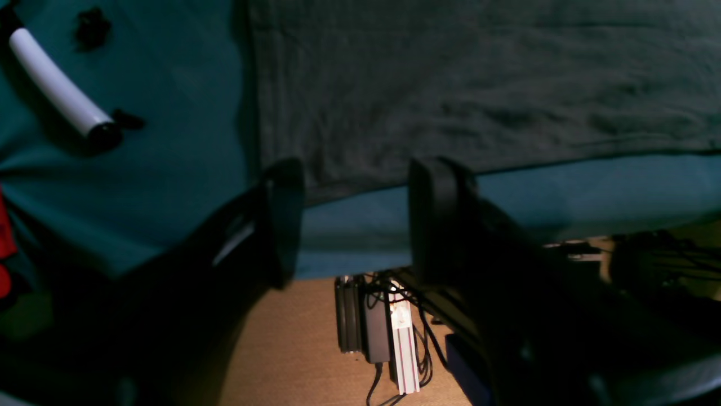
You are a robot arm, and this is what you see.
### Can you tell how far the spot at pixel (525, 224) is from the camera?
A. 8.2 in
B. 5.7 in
A

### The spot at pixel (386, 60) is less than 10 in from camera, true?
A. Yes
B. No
A

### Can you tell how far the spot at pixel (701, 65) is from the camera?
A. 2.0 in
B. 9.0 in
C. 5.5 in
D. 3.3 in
B

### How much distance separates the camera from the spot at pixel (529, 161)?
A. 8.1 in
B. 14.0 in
A

